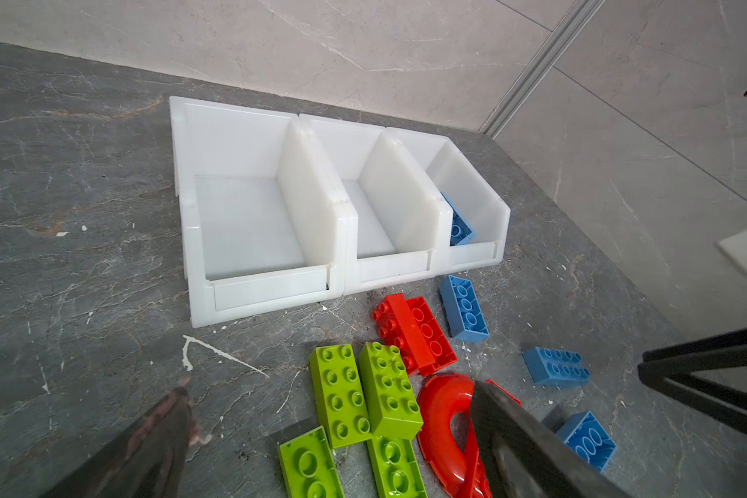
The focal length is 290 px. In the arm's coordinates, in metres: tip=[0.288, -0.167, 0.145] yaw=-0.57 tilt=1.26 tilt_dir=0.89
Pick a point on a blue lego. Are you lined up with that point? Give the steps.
Blue lego: at (465, 318)
Spot straight below the gripper: (265, 477)
Error right in the picture ≈ 0.183 m
Error up in the picture ≈ 0.127 m
Picture right, in the arm's axes = (cos(yaw), sin(yaw)) = (cos(-0.57), sin(-0.57)) = (0.842, -0.540)
Picture up, in the arm's axes = (-sin(yaw), cos(yaw)) = (0.540, 0.842)
Move = error right · picture right + error up · picture up = 0.183 · (0.842, -0.540) + 0.127 · (0.540, 0.842) = (0.223, 0.008) m
New position = tip + move = (0.288, -0.167) + (0.223, 0.008) = (0.511, -0.159) m
Length of the move = √(0.223² + 0.008²) = 0.223 m
Lined up (within 0.02 m)? 0.223 ≥ 0.02, so no
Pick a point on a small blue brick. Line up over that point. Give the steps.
Small blue brick: at (554, 367)
Spot straight below the gripper: (265, 477)
Error right in the picture ≈ 0.291 m
Error up in the picture ≈ 0.095 m
Picture right, in the arm's axes = (cos(yaw), sin(yaw)) = (cos(-0.57), sin(-0.57)) = (0.842, -0.540)
Picture up, in the arm's axes = (-sin(yaw), cos(yaw)) = (0.540, 0.842)
Move = error right · picture right + error up · picture up = 0.291 · (0.842, -0.540) + 0.095 · (0.540, 0.842) = (0.296, -0.077) m
New position = tip + move = (0.288, -0.167) + (0.296, -0.077) = (0.584, -0.244) m
Length of the move = √(0.296² + (-0.077)²) = 0.306 m
Lined up to begin with (within 0.02 m)? 0.306 ≥ 0.02, so no
